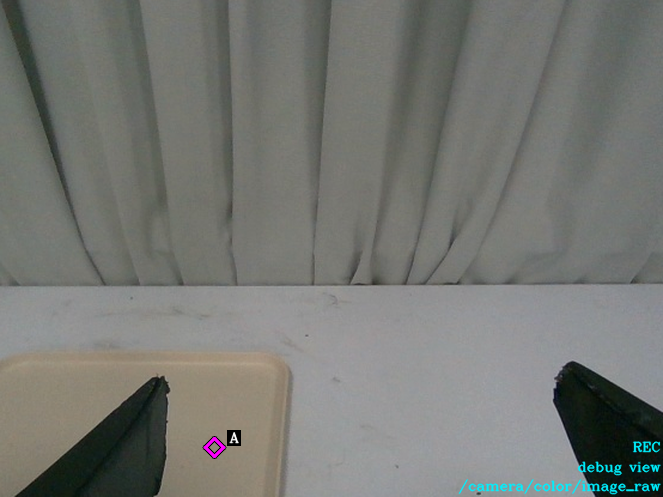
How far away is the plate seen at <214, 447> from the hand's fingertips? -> 13.4 in
